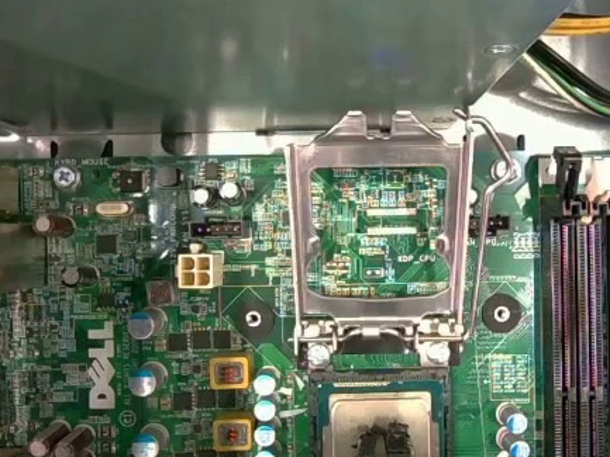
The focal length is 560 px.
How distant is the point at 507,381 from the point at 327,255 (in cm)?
6.7

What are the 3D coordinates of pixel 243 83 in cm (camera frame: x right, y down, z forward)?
(-1.3, -3.2, 12.5)

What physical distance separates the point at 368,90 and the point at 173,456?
0.12 meters

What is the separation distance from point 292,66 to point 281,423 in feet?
0.35

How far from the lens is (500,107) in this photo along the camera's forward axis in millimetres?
176

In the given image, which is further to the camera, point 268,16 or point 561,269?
point 561,269

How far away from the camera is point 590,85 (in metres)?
0.15

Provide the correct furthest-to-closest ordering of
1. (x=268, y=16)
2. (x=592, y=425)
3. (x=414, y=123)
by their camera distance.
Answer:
(x=592, y=425)
(x=414, y=123)
(x=268, y=16)

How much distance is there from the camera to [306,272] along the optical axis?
0.16 meters

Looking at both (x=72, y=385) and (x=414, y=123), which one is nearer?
(x=414, y=123)

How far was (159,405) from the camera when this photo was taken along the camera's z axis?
0.17m

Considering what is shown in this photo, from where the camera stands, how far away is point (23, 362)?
0.574 ft

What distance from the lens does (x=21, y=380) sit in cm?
17.5

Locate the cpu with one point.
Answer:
(345, 440)

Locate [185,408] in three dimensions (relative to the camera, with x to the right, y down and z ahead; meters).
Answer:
(-0.036, 0.054, 0.170)

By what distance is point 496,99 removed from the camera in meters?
0.18

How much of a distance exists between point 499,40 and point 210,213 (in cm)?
10.1

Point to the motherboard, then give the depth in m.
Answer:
[114,359], 0.173 m

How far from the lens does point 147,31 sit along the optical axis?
9.4cm
